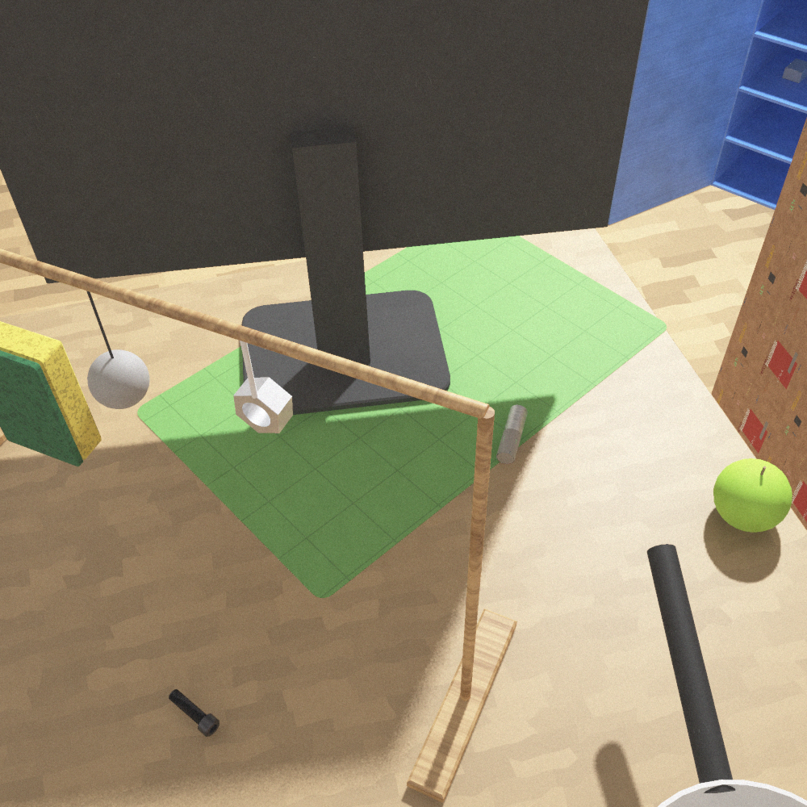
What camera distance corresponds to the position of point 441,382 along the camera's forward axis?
950mm

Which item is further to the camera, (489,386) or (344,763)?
(489,386)

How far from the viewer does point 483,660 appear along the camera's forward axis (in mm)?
737

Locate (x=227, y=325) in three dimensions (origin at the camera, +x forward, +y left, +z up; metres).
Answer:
(0.506, 0.099, 0.044)

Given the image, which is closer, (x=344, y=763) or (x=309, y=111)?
(x=344, y=763)

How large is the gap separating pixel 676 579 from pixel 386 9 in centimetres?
49.7

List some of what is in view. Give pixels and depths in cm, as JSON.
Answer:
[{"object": "sponge", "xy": [43, 398], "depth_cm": 61.1}, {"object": "ball", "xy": [118, 379], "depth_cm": 58.2}]

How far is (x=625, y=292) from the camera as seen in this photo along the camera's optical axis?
105.8 cm

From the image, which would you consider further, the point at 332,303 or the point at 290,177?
the point at 332,303

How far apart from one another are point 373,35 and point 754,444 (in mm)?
1023

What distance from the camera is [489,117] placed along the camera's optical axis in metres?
0.802

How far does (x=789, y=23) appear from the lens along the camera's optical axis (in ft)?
7.087

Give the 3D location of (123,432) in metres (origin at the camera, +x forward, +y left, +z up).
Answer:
(0.926, 0.288, -0.030)

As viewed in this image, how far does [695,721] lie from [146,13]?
658mm

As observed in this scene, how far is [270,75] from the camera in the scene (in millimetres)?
745

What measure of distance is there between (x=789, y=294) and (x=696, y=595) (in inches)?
26.63

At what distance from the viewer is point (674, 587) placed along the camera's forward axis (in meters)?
0.658

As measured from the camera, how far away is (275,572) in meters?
0.811
